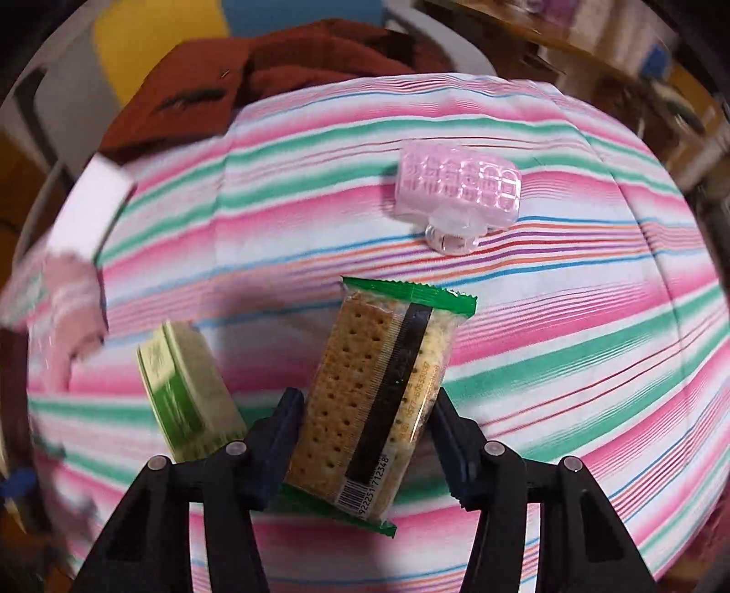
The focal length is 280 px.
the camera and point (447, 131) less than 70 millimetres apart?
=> No.
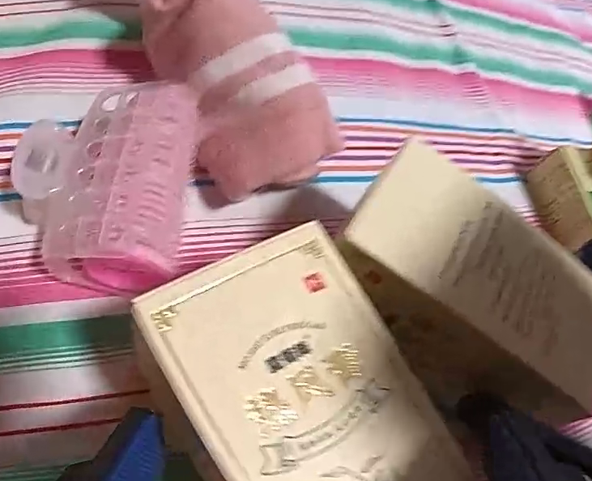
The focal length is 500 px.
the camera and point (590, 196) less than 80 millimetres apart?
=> No.
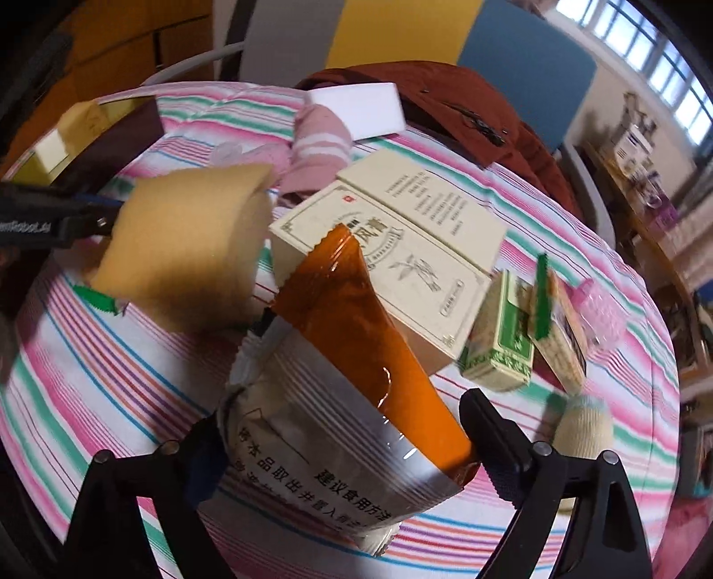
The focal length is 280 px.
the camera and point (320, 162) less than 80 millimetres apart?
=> No.
